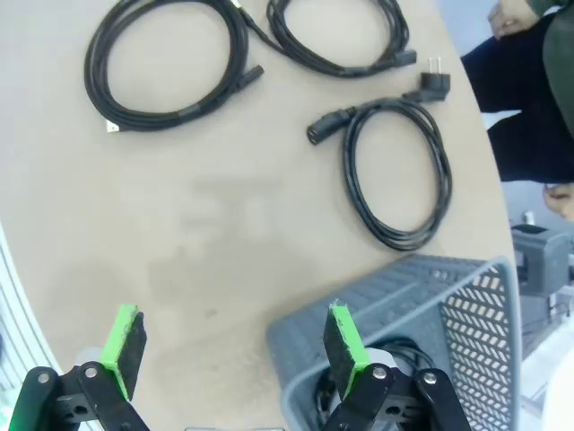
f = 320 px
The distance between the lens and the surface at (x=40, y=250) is 262 millimetres.
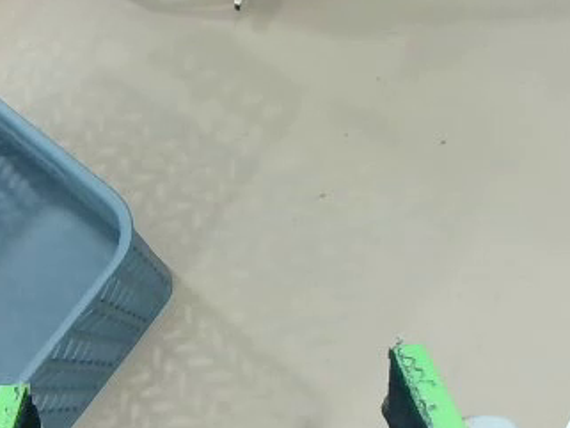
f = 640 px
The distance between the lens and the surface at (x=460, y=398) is 366 millimetres.
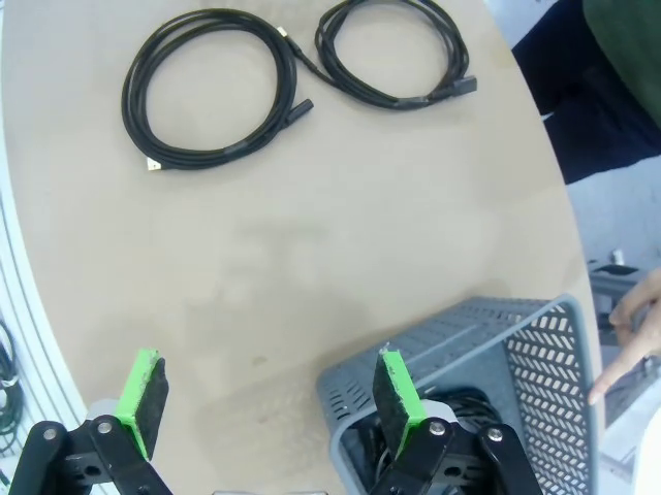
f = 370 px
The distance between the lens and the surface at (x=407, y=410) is 97 millimetres.
